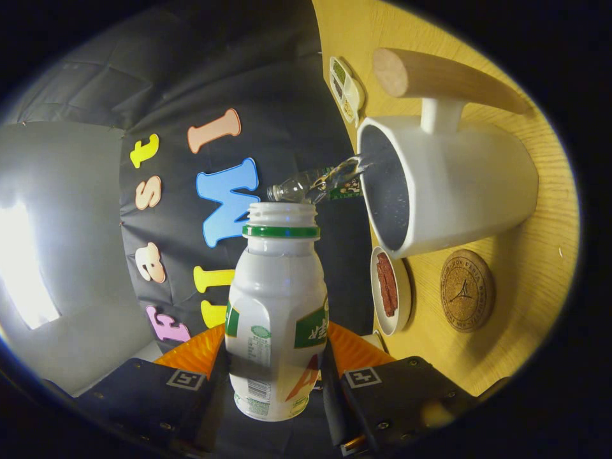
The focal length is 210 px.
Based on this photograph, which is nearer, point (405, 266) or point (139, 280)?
point (405, 266)

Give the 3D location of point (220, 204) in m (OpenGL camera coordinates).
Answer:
(-0.344, 0.121, -0.799)

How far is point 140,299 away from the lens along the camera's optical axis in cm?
89.2

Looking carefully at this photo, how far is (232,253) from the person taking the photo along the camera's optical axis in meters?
0.790

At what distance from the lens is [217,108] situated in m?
0.772

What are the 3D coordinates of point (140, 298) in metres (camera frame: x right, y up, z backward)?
(-0.972, -0.473, -0.893)

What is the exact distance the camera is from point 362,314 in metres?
0.691

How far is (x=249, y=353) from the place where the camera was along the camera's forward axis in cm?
8.4

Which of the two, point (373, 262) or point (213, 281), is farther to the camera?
point (213, 281)

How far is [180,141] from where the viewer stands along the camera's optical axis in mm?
822

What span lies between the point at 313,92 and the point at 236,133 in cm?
40.0

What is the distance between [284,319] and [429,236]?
0.232ft

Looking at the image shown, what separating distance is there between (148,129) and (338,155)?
1.070 metres

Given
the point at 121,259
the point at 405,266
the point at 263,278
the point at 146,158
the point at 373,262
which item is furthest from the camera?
the point at 121,259

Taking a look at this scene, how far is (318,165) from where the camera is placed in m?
0.731

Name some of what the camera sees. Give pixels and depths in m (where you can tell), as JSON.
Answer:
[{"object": "wooden table", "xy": [533, 268]}, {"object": "white juice bottle", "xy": [277, 306], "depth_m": 0.085}, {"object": "clear plastic bottle", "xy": [313, 183]}, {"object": "small white dish", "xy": [392, 292], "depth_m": 0.307}, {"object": "wooden handle", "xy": [438, 73]}, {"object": "small divided tray", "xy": [345, 89], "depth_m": 0.349}]

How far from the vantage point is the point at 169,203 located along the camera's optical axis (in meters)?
0.841

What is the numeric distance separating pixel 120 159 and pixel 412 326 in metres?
1.710
